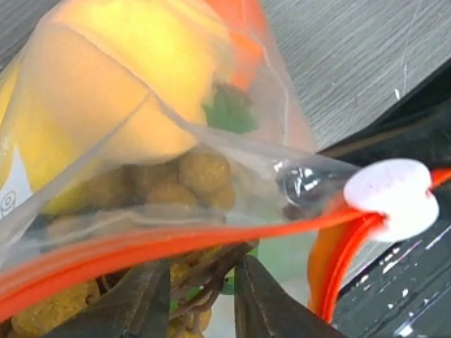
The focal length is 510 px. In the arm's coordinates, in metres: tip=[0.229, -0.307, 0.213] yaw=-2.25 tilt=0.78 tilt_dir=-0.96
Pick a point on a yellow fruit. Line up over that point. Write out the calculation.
Yellow fruit: at (133, 38)
Where the gripper would land: (195, 256)
Offset right in the picture ≈ -0.012 m
Offset up in the picture ≈ 0.070 m
Picture right, in the arm's axes = (cos(yaw), sin(yaw)) = (cos(-2.25), sin(-2.25)) = (-0.628, -0.778)
Picture up, in the arm's axes = (-sin(yaw), cos(yaw)) = (0.778, -0.628)
Move = offset right × picture right + offset up × picture up = -0.012 × (-0.628, -0.778) + 0.070 × (0.778, -0.628) = (0.062, -0.035) m
Goal = tip + move = (0.229, -0.307) + (0.062, -0.035) = (0.291, -0.342) m
Length of the move = √(0.062² + (-0.035)²) = 0.071 m
Lined up before the move (within 0.02 m)? 0.071 ≥ 0.02, so no
